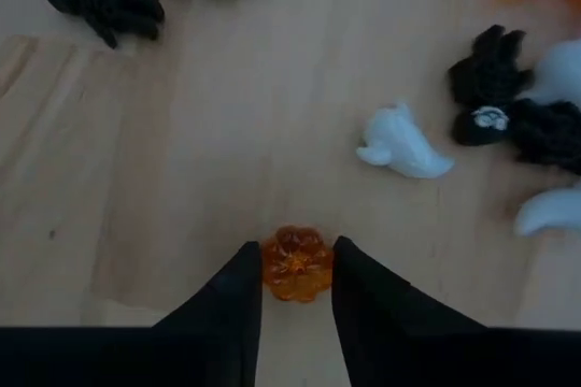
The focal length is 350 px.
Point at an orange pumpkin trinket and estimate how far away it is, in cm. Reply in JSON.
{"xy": [297, 264], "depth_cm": 9.8}
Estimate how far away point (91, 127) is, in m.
0.111
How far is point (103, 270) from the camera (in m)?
0.113
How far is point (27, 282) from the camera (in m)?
0.112
